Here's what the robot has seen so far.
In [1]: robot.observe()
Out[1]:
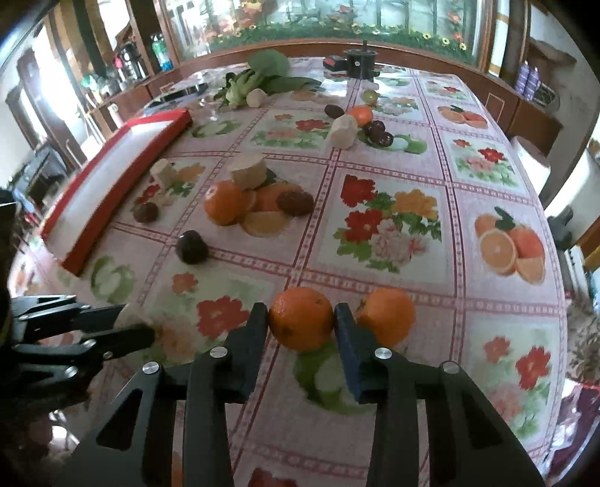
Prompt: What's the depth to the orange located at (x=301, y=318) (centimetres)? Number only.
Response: 10.8

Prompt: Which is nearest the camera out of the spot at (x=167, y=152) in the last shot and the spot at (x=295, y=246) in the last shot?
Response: spot at (x=295, y=246) in the last shot

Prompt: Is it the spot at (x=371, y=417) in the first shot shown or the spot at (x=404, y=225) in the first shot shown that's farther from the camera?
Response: spot at (x=404, y=225) in the first shot shown

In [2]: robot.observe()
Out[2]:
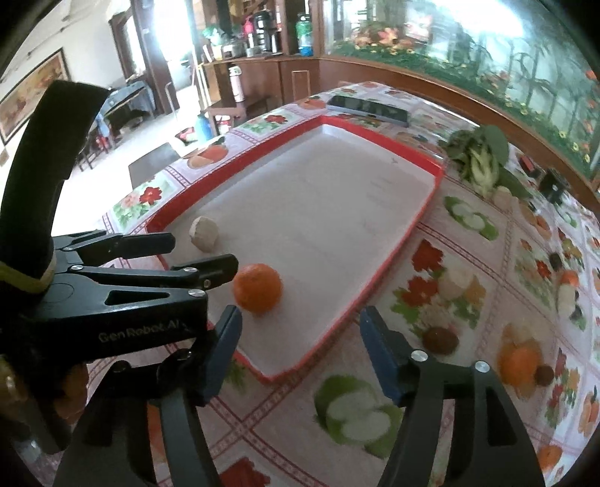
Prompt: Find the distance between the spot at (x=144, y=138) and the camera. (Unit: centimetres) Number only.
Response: 220.3

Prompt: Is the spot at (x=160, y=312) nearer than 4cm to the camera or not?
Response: No.

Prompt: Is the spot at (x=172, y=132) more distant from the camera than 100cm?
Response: Yes.

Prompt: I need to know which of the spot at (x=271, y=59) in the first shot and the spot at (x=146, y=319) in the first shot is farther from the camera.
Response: spot at (x=271, y=59) in the first shot

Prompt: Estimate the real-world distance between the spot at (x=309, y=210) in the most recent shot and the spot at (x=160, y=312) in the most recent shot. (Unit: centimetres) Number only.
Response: 18.0

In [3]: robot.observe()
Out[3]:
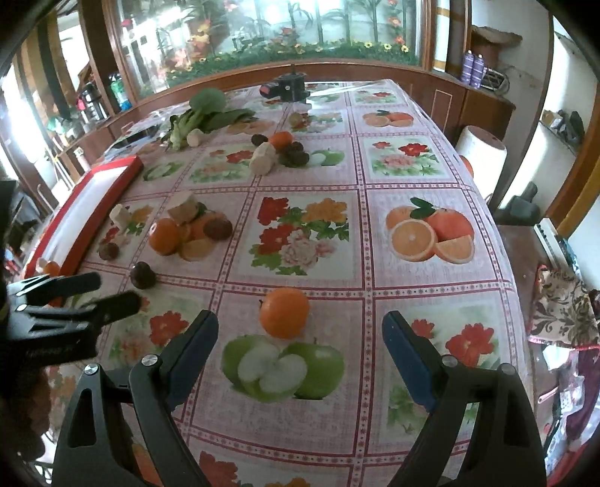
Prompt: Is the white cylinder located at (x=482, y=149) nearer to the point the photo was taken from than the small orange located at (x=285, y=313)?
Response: No.

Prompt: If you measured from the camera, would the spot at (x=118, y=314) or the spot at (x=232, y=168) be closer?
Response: spot at (x=118, y=314)

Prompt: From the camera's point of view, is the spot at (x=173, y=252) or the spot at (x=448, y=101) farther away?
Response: spot at (x=448, y=101)

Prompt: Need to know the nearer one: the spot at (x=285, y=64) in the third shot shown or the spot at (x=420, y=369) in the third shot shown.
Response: spot at (x=420, y=369) in the third shot shown

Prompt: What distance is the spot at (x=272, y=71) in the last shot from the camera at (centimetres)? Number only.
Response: 92.7

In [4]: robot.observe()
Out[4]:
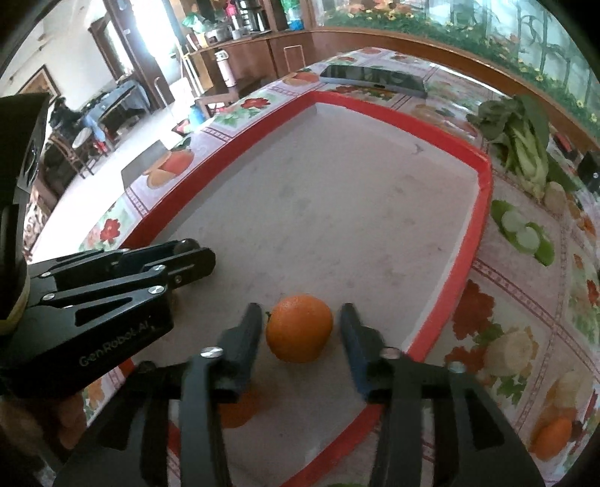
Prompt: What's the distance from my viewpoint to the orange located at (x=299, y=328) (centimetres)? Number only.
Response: 9.3

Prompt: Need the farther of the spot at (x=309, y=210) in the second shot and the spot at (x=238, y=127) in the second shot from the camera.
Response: spot at (x=238, y=127) in the second shot

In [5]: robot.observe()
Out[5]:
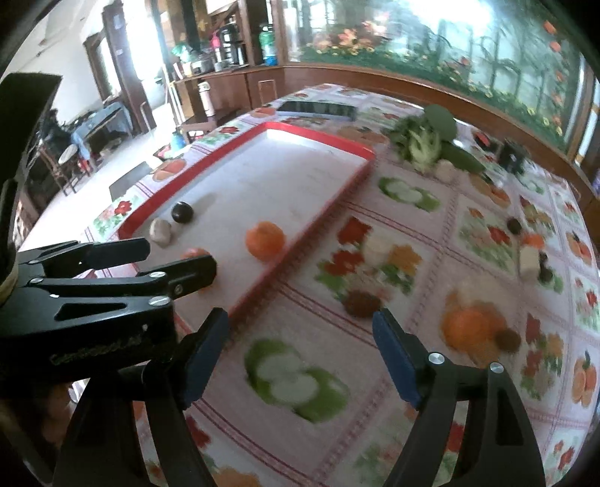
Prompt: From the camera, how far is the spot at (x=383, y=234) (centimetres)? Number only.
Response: 22.3

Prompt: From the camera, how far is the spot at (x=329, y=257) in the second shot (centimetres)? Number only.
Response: 19.8

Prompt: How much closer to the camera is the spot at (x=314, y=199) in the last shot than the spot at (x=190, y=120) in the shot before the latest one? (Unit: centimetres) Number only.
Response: 108.9

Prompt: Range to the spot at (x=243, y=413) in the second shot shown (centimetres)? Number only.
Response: 12.9

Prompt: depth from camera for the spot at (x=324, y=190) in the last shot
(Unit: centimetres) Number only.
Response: 26.6

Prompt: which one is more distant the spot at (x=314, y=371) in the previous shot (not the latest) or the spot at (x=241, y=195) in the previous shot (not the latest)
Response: spot at (x=241, y=195) in the previous shot (not the latest)

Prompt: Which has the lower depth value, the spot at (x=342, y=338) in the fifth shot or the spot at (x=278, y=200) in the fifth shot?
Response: spot at (x=342, y=338) in the fifth shot

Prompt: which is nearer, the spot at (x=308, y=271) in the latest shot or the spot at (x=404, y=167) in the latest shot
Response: spot at (x=308, y=271) in the latest shot

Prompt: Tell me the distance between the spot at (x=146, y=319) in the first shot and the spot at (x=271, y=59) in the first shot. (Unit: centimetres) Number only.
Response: 46.1

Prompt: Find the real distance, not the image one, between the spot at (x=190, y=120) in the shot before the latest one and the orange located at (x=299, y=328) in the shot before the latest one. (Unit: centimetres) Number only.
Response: 177.1

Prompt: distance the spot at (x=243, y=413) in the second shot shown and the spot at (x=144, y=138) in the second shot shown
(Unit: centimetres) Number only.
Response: 321.9

